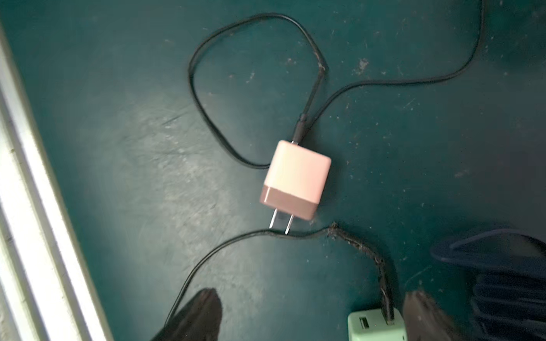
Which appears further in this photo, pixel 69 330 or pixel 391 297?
pixel 69 330

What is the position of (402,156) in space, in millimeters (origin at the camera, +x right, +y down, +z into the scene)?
(109, -11, 206)

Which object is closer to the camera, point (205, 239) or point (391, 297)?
point (391, 297)

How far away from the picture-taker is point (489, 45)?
19.8 centimetres

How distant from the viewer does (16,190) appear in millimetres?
238

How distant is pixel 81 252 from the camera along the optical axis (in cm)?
23.3

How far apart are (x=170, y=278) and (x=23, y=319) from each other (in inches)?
4.54

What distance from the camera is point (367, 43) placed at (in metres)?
0.208

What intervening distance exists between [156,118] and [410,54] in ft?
0.717

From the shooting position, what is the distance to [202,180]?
0.732 ft

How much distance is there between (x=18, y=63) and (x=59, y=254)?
0.148 m

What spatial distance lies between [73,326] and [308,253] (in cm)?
19.2

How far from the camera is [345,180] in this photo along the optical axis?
0.694 ft

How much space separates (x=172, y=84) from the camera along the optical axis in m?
0.225

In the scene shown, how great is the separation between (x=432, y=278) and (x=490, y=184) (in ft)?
0.292

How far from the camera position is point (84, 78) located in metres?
0.233

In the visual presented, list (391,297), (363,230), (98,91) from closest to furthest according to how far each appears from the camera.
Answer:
1. (391,297)
2. (363,230)
3. (98,91)

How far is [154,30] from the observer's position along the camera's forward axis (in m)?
0.226

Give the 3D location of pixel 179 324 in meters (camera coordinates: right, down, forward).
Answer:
(-0.026, 0.041, 0.080)

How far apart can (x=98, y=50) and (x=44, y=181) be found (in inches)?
4.23

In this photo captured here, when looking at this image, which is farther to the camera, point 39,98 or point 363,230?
point 39,98

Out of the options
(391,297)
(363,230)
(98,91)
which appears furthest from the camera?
(98,91)

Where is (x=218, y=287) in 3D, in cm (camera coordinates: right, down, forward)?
(-4.2, 8.8, 22.2)
